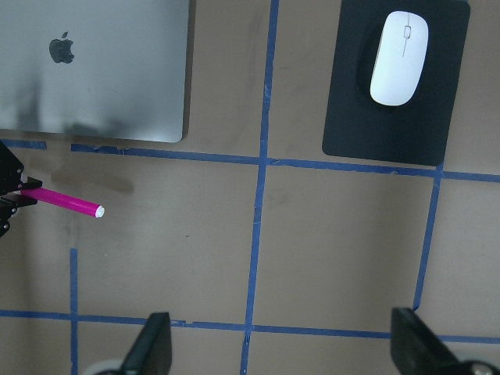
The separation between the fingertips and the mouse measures 15.4 inches.
